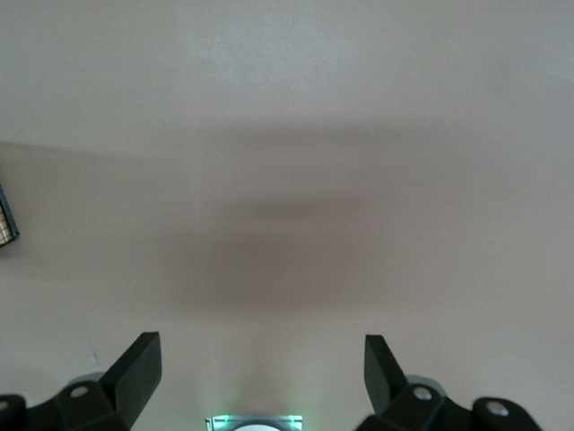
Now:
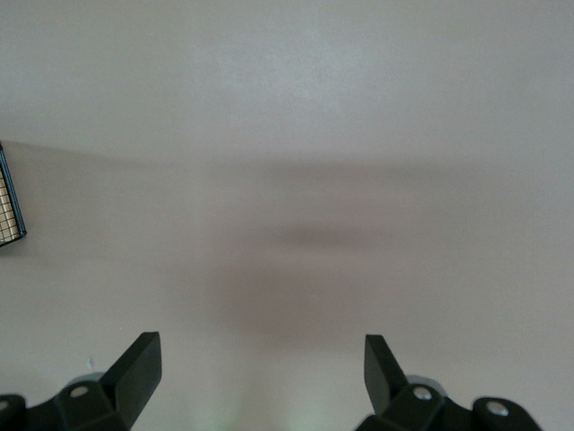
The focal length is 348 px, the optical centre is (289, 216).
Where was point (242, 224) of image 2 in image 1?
[242, 216]
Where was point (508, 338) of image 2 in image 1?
[489, 308]
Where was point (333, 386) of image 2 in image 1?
[331, 361]
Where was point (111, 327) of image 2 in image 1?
[114, 321]
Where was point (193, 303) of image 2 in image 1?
[196, 294]
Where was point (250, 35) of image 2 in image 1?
[246, 29]
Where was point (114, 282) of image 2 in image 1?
[115, 278]
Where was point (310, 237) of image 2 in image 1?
[309, 226]
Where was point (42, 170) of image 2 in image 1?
[33, 169]
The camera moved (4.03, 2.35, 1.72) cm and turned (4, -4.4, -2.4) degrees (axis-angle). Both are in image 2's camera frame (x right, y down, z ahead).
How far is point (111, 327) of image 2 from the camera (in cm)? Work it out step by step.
In image 1: (114, 321)
Lens distortion: small
Without the rotation = (114, 321) rotated by (-4, 4.4, 2.4) degrees = (138, 337)
Parallax in x = 138 - 111 = 27 px
Pixels from centre = 138 - 289 = -151 px
Depth = (focal length * move right - pixels from centre * move ahead) / parallax = (348 * 4.03 - (-151) * 1.72) / 27 = (1402.44 - (-259.72)) / 27 = 1662.16 / 27 = 61.6 cm
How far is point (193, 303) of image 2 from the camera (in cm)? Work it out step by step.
In image 1: (196, 294)
Lens distortion: small
Without the rotation = (196, 294) rotated by (-4, 4.4, 2.4) degrees = (219, 315)
Parallax in x = 219 - 193 = 26 px
Pixels from centre = 219 - 289 = -70 px
Depth = (focal length * move right - pixels from centre * move ahead) / parallax = (348 * 4.03 - (-70) * 1.72) / 26 = (1402.44 - (-120.4)) / 26 = 1522.84 / 26 = 58.6 cm
